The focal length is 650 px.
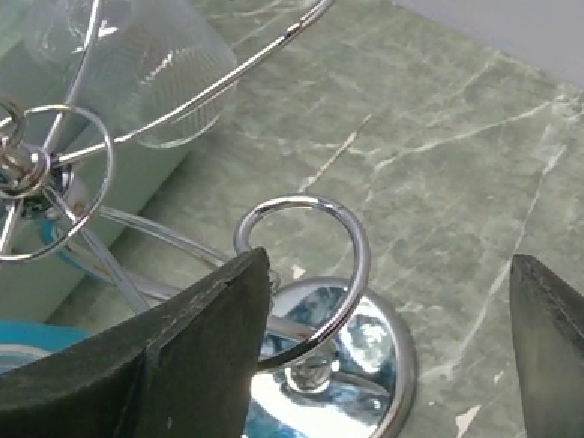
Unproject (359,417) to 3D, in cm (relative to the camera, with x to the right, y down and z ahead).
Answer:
(4.8, 13.9, 46.2)

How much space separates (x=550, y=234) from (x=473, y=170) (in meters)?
0.086

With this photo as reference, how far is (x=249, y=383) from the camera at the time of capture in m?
0.136

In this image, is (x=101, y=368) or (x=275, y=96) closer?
(x=101, y=368)

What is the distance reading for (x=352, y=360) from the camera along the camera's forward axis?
478mm

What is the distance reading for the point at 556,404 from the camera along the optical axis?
0.093 metres

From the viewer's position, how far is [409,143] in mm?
562

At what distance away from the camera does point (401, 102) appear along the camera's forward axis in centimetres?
58.3

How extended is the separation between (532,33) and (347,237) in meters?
0.237

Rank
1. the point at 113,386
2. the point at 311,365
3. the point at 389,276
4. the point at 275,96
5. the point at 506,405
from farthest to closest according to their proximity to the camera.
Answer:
the point at 275,96, the point at 389,276, the point at 311,365, the point at 506,405, the point at 113,386

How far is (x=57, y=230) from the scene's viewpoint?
23.1 centimetres

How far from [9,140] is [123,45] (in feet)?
0.290

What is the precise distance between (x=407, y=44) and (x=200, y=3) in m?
0.242

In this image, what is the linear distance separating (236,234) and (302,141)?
0.522 ft

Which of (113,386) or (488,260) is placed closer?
(113,386)

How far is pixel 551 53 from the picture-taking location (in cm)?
52.6

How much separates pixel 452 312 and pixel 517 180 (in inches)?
4.84

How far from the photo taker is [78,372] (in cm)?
8.6

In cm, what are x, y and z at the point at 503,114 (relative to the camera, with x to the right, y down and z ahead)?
(18.4, -9.1, 54.3)

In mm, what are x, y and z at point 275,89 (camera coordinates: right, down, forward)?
(-14, -125, 636)

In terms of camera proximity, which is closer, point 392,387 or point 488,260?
point 392,387

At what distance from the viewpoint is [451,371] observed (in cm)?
47.0

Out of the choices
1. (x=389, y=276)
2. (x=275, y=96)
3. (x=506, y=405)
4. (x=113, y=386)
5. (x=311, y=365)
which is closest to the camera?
(x=113, y=386)
